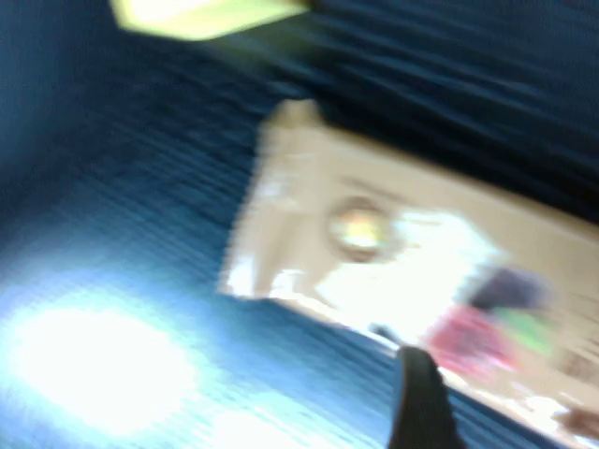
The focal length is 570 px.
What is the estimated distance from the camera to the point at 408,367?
0.338ft

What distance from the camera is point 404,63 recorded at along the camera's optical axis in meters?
0.17

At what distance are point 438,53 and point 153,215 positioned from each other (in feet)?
0.35

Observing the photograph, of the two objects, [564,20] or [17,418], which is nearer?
[564,20]

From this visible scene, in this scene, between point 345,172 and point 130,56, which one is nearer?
point 345,172

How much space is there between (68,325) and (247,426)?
7.8 centimetres

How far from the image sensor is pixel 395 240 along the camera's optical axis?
16.3cm

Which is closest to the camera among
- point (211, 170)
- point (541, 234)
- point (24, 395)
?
point (541, 234)

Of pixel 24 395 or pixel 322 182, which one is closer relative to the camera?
pixel 322 182

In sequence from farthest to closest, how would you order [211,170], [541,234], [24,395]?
[24,395], [211,170], [541,234]

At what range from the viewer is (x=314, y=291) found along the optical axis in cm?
17.4

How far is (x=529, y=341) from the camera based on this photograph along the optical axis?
0.520 feet

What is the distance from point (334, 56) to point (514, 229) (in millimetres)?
74

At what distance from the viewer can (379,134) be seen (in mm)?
174

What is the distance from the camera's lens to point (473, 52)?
0.531ft

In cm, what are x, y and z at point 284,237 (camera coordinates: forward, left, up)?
(17.4, 0.4, 0.0)

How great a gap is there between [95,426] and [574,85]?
0.657 ft

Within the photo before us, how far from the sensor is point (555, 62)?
6.14 inches

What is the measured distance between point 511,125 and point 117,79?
128mm

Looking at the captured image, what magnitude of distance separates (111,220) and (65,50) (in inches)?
2.40

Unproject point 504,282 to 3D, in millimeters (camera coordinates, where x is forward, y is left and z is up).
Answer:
(157, -57, -13)

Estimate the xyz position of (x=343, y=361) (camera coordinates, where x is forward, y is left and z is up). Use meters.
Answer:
(0.182, -0.015, -0.040)

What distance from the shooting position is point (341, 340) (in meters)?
0.18
